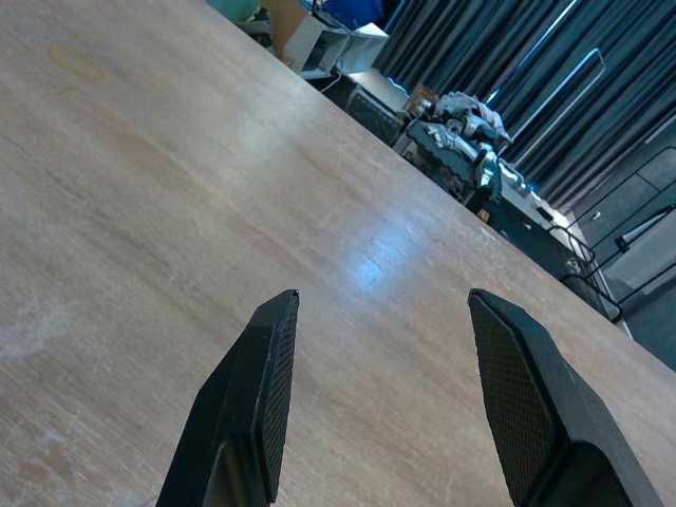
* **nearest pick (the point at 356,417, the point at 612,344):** point at 356,417
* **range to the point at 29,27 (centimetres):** 32.8
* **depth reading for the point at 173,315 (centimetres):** 21.6
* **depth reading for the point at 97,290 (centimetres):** 20.2
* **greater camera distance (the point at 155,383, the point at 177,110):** point at 177,110
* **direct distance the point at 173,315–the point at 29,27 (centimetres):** 27.9
